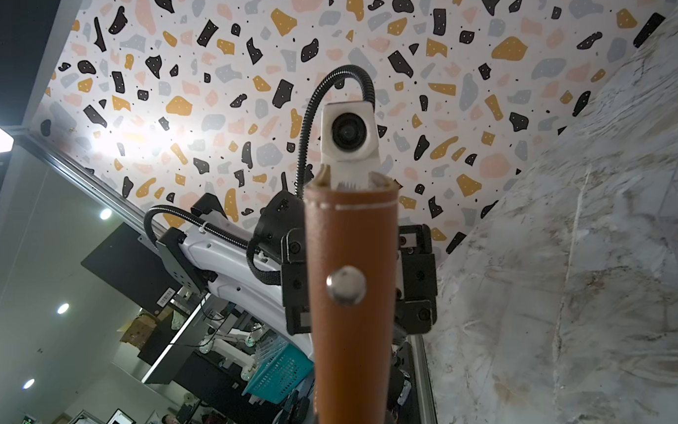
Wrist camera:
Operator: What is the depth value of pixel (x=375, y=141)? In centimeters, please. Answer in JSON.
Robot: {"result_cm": 20.7}
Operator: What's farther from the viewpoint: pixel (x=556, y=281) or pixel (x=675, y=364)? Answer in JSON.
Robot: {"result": "pixel (x=556, y=281)"}
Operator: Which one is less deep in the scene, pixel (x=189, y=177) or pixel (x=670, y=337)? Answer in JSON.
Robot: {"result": "pixel (x=670, y=337)"}
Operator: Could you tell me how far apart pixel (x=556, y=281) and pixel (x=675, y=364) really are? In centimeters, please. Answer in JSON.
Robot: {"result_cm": 15.7}
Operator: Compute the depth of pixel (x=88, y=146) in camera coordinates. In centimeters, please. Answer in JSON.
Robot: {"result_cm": 83.0}
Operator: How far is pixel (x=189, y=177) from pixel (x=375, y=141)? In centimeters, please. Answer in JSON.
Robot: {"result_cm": 72.1}
